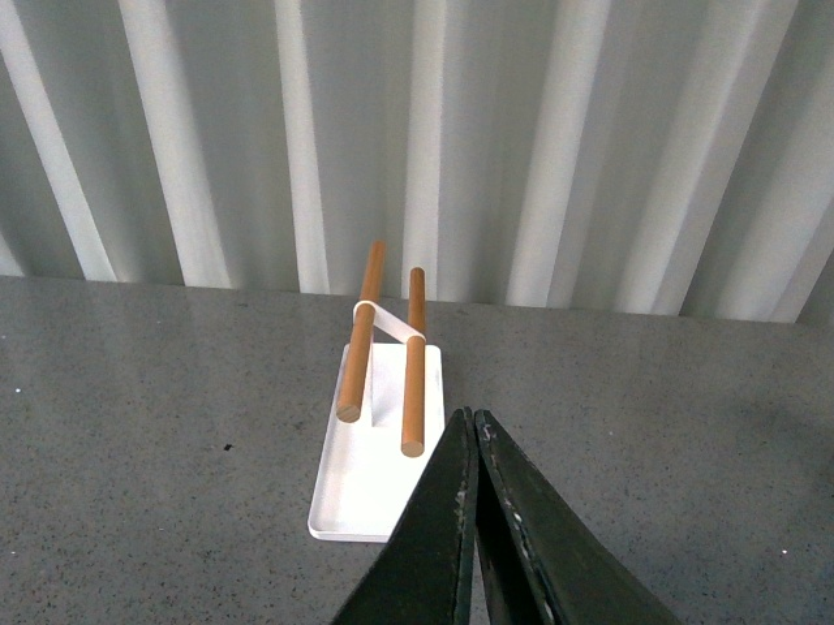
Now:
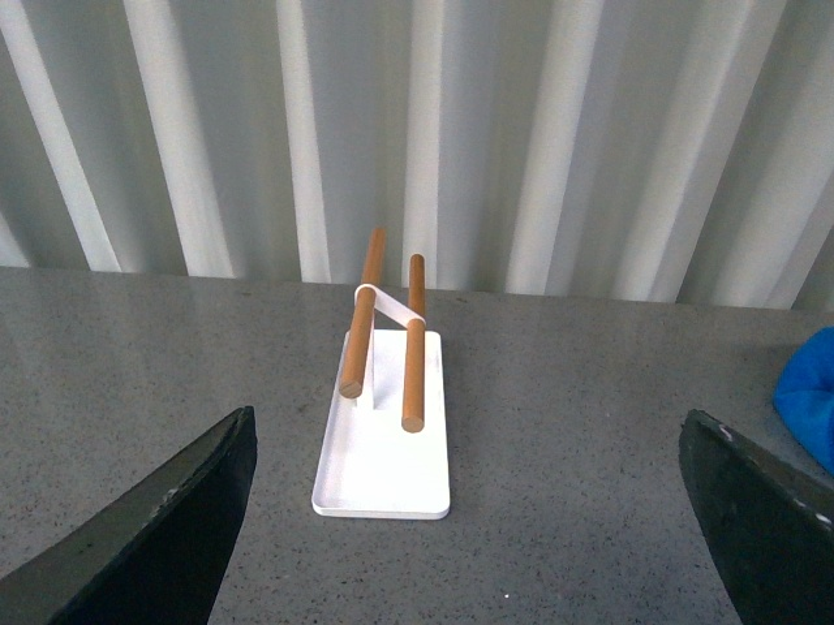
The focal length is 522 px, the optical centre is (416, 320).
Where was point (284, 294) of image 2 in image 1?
[282, 306]
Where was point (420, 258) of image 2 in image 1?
[420, 272]
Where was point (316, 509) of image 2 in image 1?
[312, 533]
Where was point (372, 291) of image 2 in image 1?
[371, 307]
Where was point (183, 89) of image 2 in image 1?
[180, 98]
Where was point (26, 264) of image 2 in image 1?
[20, 273]
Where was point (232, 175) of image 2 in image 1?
[230, 184]
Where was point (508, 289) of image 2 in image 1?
[509, 301]
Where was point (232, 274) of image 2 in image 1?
[229, 284]
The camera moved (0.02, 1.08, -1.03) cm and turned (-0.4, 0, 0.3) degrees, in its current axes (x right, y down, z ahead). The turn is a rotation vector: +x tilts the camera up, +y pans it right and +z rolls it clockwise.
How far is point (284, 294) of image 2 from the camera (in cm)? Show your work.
Same point in image 1: (282, 306)
Lens distortion: small
With the camera's turn undone = (282, 306) rotated by (0.4, 0, -0.3) degrees = (282, 303)
Parallax in y = 303 - 294 = 9 px, too small to triangulate
Depth ≈ 69.6 cm
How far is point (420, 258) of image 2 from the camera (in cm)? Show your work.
Same point in image 1: (420, 272)
Lens distortion: small
With the camera's turn undone = (420, 272) rotated by (0.4, 0, -0.3) degrees = (420, 268)
Parallax in y = 268 - 258 = 10 px
Pixels from centre = 268 - 320 = -52 px
Depth = (focal length · move down - pixels from centre · move ahead) / parallax = (522 · 1.08 - (-52) · (-1.03)) / 10 = (563.76 - 53.56) / 10 = 510.2 / 10 = 51.0 cm
